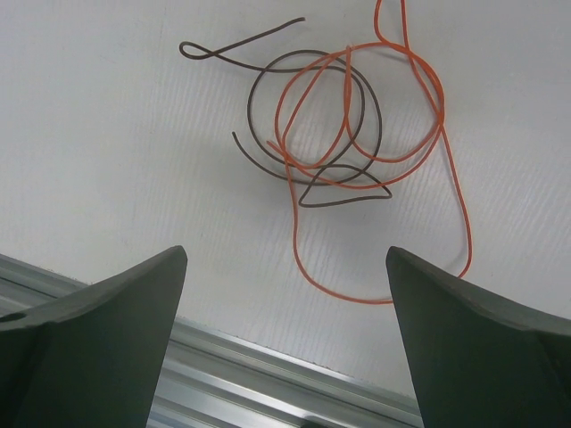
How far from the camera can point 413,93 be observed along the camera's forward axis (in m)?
0.209

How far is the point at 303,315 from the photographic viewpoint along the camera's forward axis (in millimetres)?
252

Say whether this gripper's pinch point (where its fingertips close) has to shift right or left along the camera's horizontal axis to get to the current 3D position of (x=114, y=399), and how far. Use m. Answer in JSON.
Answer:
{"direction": "left", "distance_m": 0.044}

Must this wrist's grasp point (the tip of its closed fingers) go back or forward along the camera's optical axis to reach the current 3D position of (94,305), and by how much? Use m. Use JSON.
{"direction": "back", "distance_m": 0.064}

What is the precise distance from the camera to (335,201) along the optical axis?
0.755 feet

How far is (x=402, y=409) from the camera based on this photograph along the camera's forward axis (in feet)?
0.834

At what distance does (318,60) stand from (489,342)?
0.185m

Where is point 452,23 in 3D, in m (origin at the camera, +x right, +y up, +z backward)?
(0.095, 0.112, -0.198)

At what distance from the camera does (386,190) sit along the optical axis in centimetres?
22.1

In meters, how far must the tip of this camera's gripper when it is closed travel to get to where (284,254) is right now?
0.095

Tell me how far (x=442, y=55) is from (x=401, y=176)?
73 millimetres

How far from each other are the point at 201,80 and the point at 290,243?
0.124 meters

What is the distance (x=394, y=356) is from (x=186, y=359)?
0.162 m

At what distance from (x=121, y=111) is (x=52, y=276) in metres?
0.151

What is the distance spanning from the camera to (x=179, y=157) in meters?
0.243

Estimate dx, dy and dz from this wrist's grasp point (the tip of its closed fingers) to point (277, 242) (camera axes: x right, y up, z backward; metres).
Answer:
(-0.005, 0.001, -0.094)

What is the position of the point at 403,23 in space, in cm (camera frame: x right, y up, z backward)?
(6.8, 11.3, -20.0)

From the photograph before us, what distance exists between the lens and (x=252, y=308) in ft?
0.846

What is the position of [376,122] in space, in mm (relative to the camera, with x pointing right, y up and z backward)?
(56, 60, -216)

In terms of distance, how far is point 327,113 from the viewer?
220mm

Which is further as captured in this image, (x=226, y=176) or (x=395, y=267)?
(x=226, y=176)

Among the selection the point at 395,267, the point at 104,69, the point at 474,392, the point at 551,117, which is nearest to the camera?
the point at 474,392

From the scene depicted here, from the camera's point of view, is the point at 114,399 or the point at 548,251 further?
the point at 548,251

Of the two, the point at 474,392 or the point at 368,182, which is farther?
the point at 368,182

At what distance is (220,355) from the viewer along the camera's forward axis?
0.275 meters

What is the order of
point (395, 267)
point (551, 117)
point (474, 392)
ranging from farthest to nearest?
point (551, 117) > point (395, 267) > point (474, 392)

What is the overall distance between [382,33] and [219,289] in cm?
20.2
